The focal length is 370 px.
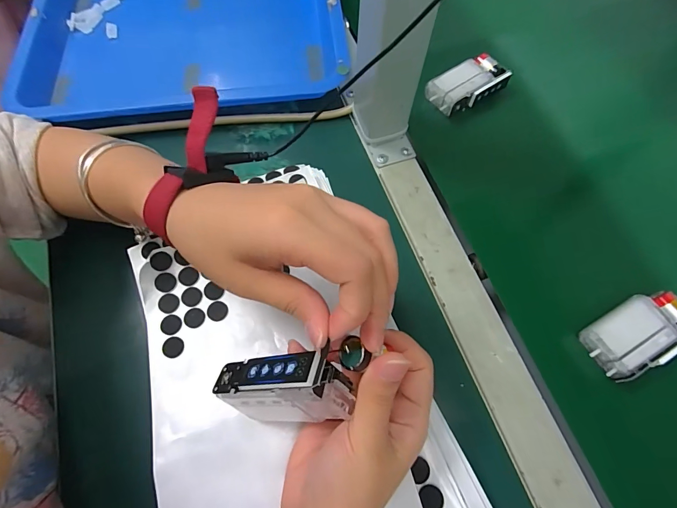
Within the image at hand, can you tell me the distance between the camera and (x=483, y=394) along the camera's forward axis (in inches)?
10.47

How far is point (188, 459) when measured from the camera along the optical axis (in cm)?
23.1

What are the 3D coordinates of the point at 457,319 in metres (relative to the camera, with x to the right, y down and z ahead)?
(0.094, 0.052, 0.288)

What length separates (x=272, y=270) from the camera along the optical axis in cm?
17.5

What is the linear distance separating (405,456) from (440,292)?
0.138 m

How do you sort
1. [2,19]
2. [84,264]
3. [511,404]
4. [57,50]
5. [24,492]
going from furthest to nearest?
[2,19]
[57,50]
[84,264]
[511,404]
[24,492]

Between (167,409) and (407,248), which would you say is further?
(407,248)

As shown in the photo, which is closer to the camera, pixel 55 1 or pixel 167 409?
pixel 167 409

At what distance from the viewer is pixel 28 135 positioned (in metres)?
0.254

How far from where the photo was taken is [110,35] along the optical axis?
1.359 feet

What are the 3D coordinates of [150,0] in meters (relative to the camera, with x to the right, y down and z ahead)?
(-0.230, -0.310, 0.446)

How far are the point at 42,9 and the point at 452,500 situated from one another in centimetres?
59.3

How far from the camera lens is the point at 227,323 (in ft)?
0.874

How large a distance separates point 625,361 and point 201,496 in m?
0.295

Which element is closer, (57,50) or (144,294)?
(144,294)

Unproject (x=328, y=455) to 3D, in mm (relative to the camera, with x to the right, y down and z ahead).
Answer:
(-5, 101, 185)

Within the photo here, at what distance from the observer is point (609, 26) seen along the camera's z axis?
1.429ft

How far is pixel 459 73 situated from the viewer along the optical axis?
0.364m

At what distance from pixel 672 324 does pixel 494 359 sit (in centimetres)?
13.0

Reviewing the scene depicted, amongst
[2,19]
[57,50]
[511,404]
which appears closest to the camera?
[511,404]

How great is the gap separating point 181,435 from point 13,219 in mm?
192

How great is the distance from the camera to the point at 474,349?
27.8 centimetres

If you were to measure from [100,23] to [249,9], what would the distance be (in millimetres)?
171
